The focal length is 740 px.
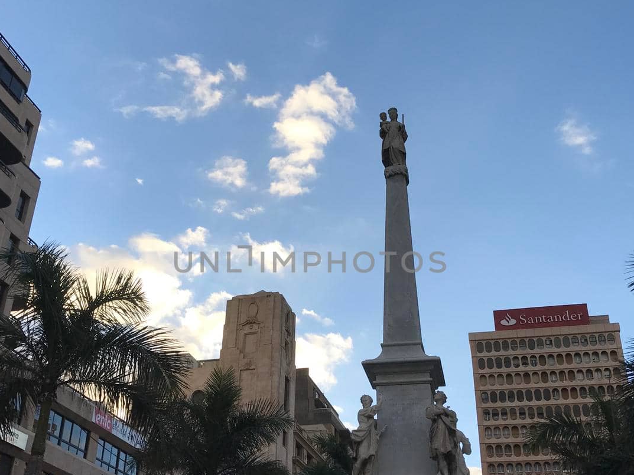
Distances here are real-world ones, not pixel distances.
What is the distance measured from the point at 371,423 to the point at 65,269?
7743 millimetres

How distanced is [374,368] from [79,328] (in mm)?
6598

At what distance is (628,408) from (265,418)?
14173 mm

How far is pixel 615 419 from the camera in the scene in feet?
85.5

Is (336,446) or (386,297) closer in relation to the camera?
(386,297)

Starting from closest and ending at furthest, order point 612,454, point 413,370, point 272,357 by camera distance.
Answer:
point 413,370
point 612,454
point 272,357

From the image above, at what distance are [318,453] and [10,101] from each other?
44.4 metres

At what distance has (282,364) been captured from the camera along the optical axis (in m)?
65.9

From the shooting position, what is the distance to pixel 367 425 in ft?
50.5

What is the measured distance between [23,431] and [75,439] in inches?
229

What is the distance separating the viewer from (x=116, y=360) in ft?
54.3

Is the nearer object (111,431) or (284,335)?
(111,431)

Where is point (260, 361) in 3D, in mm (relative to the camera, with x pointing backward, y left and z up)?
(-64713, 4987, -10897)

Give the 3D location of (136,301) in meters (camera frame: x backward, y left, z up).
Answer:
(-17.26, 4.22, -1.51)

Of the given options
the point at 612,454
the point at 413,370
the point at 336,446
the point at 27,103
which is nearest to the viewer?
the point at 413,370

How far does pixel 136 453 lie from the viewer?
23.5m

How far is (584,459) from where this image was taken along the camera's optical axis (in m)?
27.0

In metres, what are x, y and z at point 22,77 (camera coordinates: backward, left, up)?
(-48.43, 19.19, 10.46)

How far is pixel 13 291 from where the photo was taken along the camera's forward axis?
3989 centimetres

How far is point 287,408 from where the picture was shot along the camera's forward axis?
6469 cm

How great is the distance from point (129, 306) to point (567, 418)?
18.8 meters

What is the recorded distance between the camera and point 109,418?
137 feet

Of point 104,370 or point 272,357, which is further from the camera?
point 272,357
